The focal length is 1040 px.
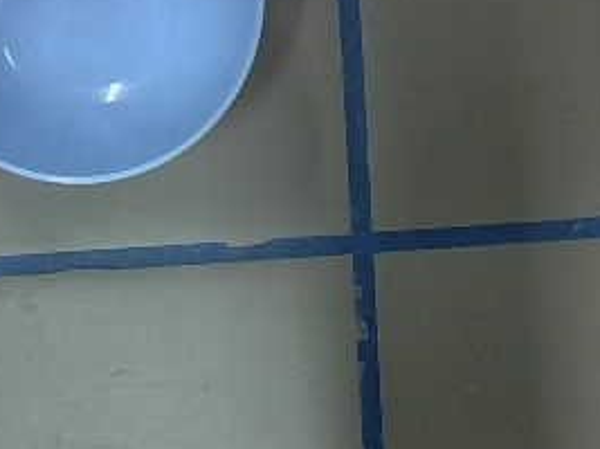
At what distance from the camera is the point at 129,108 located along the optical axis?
46.6 cm

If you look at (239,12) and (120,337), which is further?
(120,337)

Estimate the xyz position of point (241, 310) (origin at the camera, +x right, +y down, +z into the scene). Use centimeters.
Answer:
(-2.8, 4.1, 49.3)

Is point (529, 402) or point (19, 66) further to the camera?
point (529, 402)

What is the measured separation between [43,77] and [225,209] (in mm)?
101

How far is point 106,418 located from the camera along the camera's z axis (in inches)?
19.51

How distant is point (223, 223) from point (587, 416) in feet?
0.653

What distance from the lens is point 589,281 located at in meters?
0.496

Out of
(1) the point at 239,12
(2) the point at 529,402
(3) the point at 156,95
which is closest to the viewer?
(1) the point at 239,12

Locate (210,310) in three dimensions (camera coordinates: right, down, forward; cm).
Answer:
(-4.3, 4.1, 49.3)

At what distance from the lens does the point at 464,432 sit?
0.500 meters

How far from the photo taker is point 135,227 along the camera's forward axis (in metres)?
0.489

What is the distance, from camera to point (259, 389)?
49.6cm

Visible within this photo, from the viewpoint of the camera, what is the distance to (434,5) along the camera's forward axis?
1.592 feet

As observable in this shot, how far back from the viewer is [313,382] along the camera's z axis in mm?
497

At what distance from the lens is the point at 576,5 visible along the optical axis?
487 millimetres

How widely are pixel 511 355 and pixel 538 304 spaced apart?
0.028m

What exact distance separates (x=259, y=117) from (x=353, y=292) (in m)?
0.093

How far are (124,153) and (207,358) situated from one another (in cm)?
11.3

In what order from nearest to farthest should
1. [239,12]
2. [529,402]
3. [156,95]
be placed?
[239,12] < [156,95] < [529,402]

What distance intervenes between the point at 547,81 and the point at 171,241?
190mm

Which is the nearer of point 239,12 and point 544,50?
point 239,12

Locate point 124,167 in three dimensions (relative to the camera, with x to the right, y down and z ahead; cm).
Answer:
(-7.0, -2.3, 42.0)
